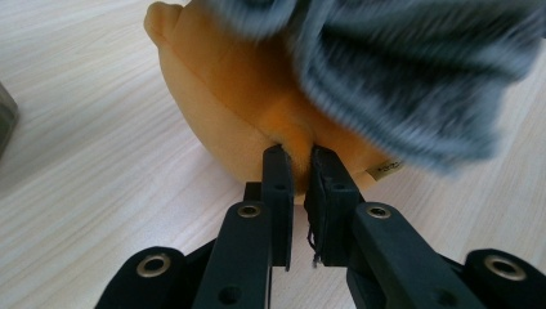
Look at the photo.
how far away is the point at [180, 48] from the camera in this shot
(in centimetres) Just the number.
10.0
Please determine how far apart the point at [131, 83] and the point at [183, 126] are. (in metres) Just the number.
0.068
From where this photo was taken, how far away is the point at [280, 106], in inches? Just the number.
3.7
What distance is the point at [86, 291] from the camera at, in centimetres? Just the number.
13.5
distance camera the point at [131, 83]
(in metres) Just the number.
0.226
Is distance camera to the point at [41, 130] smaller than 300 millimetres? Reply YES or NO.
YES
